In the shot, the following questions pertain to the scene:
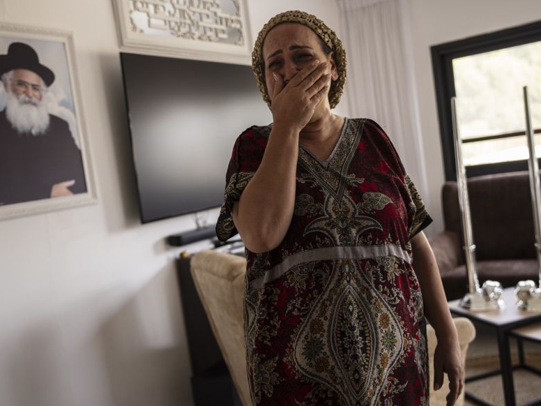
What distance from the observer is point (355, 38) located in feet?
14.1

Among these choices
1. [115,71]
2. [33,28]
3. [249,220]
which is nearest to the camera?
[249,220]

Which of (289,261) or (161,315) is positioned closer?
(289,261)

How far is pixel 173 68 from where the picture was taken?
8.95ft

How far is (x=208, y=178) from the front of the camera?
2.87 m

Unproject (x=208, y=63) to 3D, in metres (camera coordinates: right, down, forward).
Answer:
(-0.36, -0.80, 2.93)

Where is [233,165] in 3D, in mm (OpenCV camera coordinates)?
(-67, -69, 936)

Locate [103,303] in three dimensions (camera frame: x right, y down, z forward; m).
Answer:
(-0.80, 0.48, 2.41)

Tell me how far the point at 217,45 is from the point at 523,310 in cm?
215

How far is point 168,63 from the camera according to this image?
2699mm

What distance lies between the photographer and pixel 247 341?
950mm

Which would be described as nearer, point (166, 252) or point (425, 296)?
point (425, 296)

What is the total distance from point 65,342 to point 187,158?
111cm

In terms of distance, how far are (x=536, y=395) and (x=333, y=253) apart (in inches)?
85.6

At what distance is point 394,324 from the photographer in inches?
36.7

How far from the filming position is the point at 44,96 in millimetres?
2199

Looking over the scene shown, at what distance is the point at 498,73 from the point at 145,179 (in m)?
2.99

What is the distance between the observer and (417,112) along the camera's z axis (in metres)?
4.20

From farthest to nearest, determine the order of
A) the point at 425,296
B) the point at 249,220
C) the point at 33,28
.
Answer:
the point at 33,28
the point at 425,296
the point at 249,220

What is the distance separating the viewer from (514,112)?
4.04 m

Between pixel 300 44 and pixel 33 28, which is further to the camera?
pixel 33 28

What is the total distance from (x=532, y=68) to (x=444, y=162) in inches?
36.9

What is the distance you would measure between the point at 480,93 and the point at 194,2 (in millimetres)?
2490
